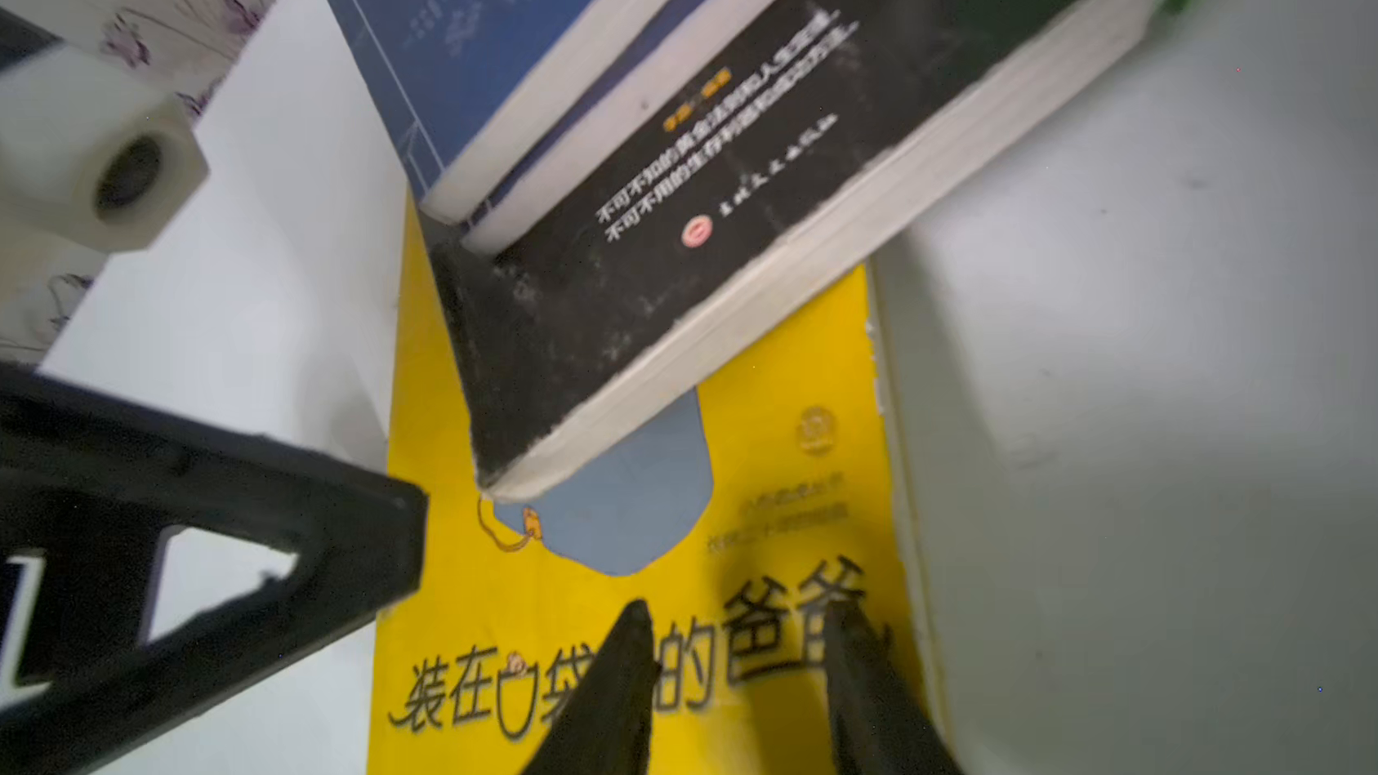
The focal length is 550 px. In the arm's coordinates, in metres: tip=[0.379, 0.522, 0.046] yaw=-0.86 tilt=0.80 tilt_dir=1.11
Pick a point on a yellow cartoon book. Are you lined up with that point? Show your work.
Yellow cartoon book: at (724, 518)
Where the gripper would land, going straight down: (743, 622)
Error right in the image ≈ -0.005 m
Error up in the image ≈ 0.016 m
Image right, in the arm's axes = (cos(yaw), sin(yaw)) = (cos(-0.86), sin(-0.86)) = (0.652, -0.758)
Image up, in the arm's axes = (-sin(yaw), cos(yaw)) = (0.758, 0.652)
Move = error right × image right + error up × image up = -0.005 × (0.652, -0.758) + 0.016 × (0.758, 0.652) = (0.009, 0.014) m
Target = tip + move = (0.379, 0.522) + (0.009, 0.014) = (0.388, 0.536) m
Length of the move = √(0.009² + 0.014²) = 0.017 m
Lined up (within 0.02 m)? 0.017 < 0.02, so yes
